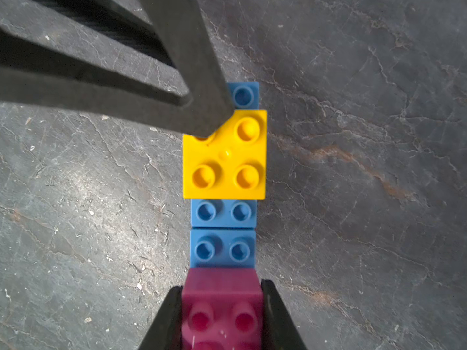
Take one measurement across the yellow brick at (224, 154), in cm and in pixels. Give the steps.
Physical size ≈ 3.2 cm
Opposite edges: (182, 154), (266, 154)
Size in pixels = 266 - 182 = 84 px
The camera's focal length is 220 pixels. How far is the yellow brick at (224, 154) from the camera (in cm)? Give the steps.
Distance from the camera = focal length * physical size / size in pixels = 220 * 3.2 / 84 = 8.4 cm
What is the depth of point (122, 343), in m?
0.192
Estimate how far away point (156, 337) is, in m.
0.069
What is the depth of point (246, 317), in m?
0.085
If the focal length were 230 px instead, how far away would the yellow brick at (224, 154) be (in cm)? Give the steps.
Distance from the camera = focal length * physical size / size in pixels = 230 * 3.2 / 84 = 8.8 cm
